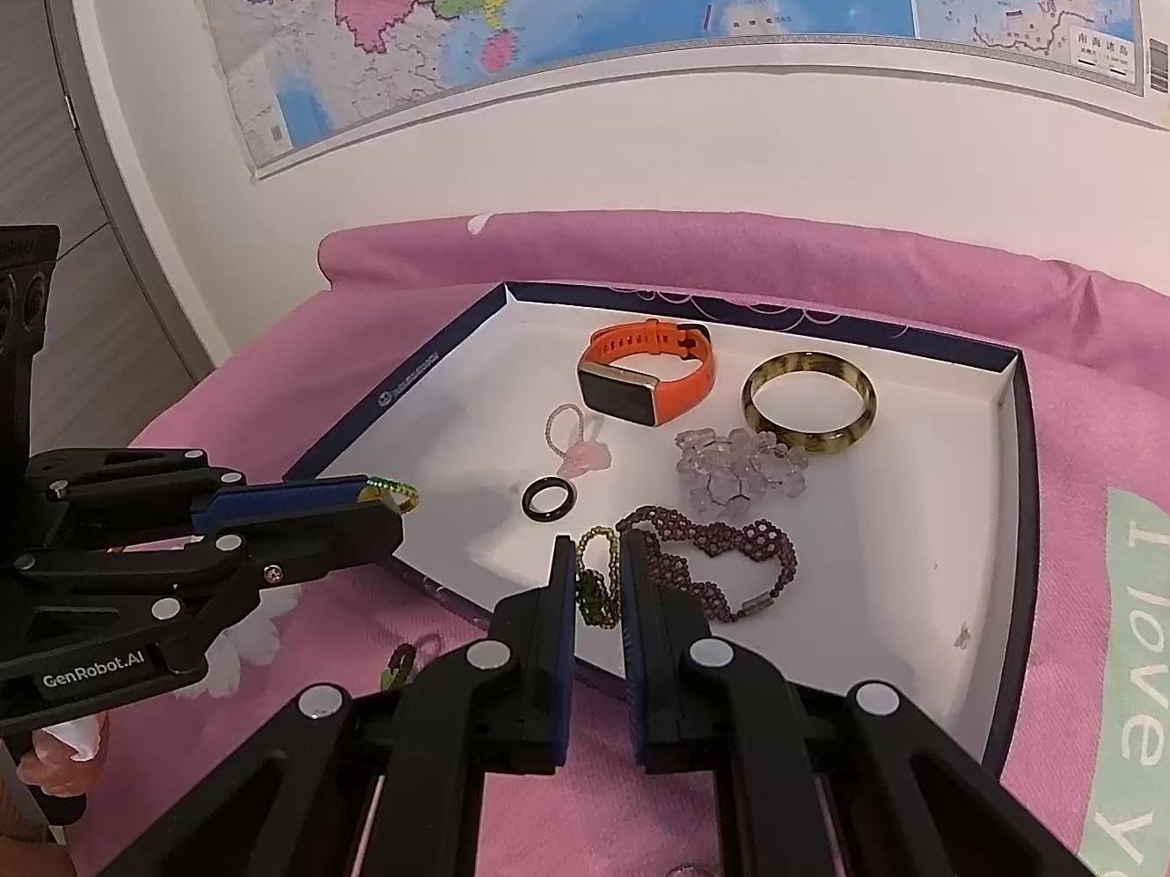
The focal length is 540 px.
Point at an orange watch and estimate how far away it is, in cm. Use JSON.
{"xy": [632, 395], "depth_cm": 23.8}
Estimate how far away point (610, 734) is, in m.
0.146
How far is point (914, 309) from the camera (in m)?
0.260
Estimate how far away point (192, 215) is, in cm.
83.9
